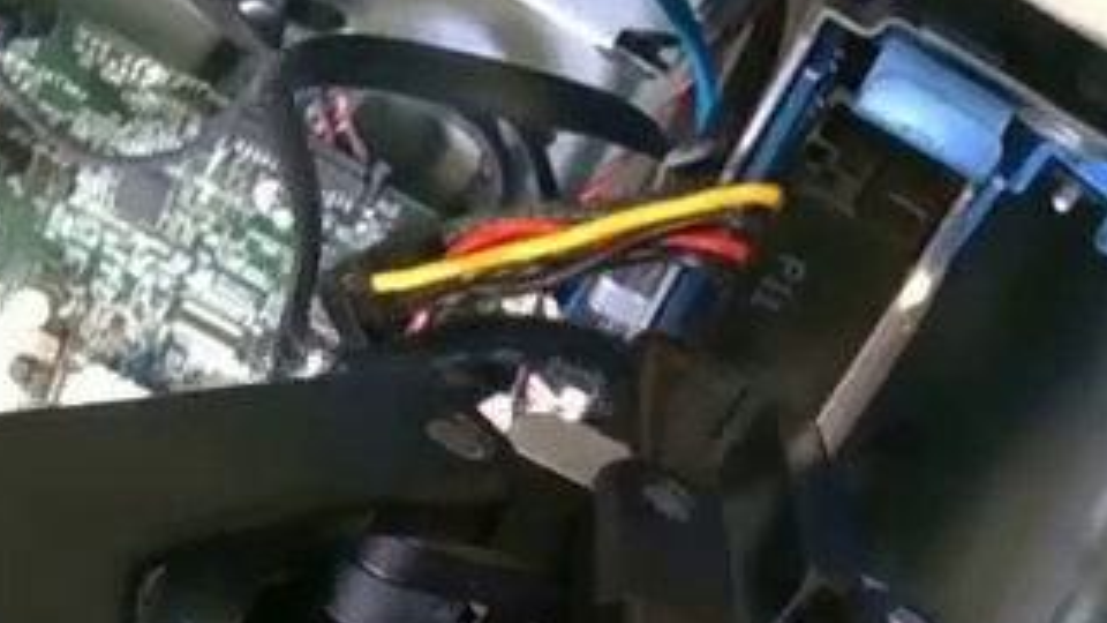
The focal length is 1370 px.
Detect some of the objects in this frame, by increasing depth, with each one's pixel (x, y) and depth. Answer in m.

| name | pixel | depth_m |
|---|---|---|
| blue drive bracket | [908, 95] | 0.146 |
| black cable | [482, 351] | 0.150 |
| black cable | [492, 147] | 0.297 |

